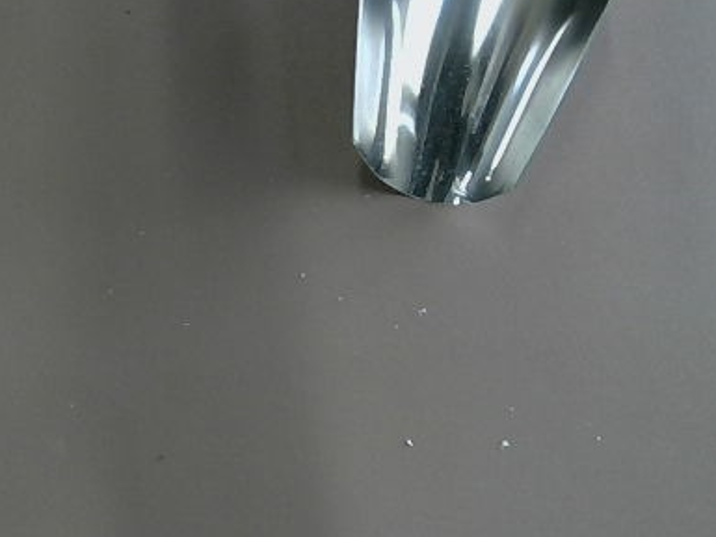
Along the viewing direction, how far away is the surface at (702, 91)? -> Roughly 35.8 cm from the viewpoint.
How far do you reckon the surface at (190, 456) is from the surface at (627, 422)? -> I get 18.2 cm.
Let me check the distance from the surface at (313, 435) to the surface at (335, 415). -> About 1.3 cm apart.
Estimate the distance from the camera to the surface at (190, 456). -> 36.6 cm.
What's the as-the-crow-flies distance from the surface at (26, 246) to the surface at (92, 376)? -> About 6.3 cm.
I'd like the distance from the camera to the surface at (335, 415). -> Its depth is about 36.4 cm.
